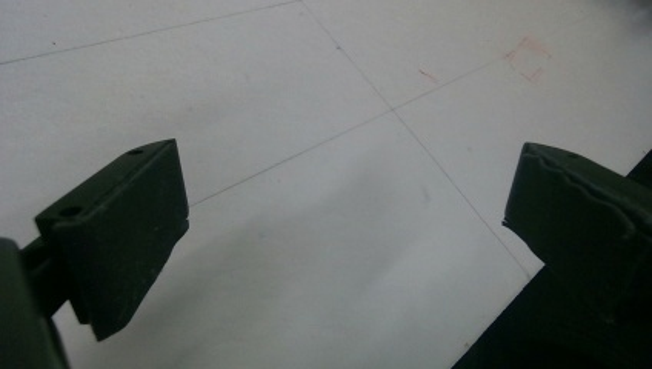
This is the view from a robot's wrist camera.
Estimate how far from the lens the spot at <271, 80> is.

I'd say 17.1 cm.

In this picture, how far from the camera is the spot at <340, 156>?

Somewhere near 16.0 cm.

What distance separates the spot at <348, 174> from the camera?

Roughly 15.7 cm from the viewpoint.

